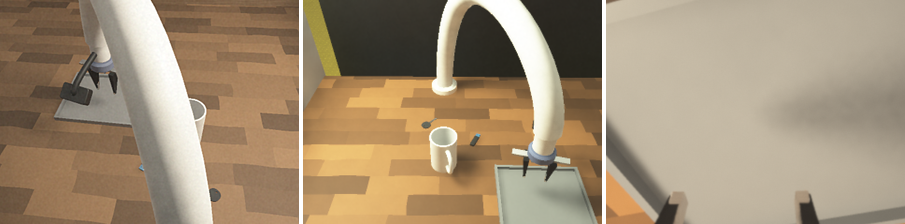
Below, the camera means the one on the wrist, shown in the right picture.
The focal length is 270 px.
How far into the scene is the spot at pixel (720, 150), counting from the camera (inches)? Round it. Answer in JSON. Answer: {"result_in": 6}
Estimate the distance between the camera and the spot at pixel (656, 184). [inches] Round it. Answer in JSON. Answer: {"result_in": 7}
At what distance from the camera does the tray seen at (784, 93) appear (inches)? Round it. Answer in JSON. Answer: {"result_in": 6}
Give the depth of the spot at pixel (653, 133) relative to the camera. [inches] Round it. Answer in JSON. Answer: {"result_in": 6}
